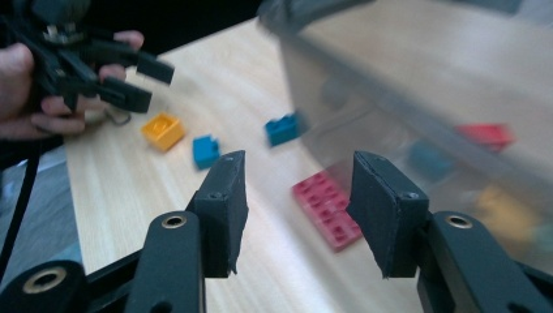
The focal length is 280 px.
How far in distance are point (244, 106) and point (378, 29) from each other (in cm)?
16.3

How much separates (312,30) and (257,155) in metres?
0.123

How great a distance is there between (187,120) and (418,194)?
29.8cm

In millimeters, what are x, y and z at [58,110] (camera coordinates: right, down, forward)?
(-218, -47, 282)

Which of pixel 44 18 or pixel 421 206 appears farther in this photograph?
pixel 44 18

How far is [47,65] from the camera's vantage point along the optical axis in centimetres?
22.3

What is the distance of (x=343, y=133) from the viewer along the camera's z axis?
0.180m

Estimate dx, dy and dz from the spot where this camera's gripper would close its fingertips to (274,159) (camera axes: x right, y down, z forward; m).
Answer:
(-0.009, -0.006, 0.160)

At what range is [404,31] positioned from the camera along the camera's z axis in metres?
0.262

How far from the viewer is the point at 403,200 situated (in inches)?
2.82

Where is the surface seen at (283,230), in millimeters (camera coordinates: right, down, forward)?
(7, 57, 221)

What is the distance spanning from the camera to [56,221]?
3.526 feet

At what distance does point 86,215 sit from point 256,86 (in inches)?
9.07

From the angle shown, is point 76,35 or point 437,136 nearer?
point 437,136

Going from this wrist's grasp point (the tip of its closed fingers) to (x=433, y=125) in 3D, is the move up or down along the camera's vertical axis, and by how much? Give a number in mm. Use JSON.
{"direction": "up", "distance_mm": 19}

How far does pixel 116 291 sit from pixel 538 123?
0.280m

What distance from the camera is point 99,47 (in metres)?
0.286

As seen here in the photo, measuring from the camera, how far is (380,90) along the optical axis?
0.117 meters

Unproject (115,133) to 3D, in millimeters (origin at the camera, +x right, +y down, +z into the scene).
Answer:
(-189, -28, 333)

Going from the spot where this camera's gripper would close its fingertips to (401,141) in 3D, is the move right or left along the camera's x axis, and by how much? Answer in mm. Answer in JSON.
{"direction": "right", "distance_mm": 49}

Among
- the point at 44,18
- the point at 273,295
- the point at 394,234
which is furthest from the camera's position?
the point at 44,18

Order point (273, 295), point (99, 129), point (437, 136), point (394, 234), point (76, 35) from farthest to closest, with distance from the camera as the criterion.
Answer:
point (99, 129)
point (76, 35)
point (273, 295)
point (437, 136)
point (394, 234)

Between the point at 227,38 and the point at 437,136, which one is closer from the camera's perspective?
the point at 437,136

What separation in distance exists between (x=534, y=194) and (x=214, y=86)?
1.138 ft

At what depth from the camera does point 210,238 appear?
0.075m

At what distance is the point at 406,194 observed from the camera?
0.073 m

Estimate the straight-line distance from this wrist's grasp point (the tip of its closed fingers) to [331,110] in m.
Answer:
0.081
